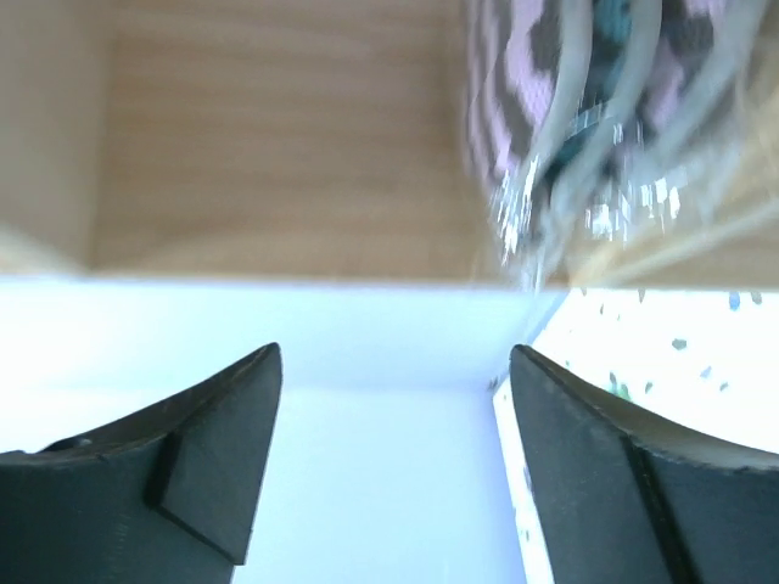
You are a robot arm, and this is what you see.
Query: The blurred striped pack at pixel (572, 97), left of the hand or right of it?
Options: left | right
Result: right
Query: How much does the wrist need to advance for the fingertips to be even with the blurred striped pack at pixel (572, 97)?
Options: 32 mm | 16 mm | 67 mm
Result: 32 mm
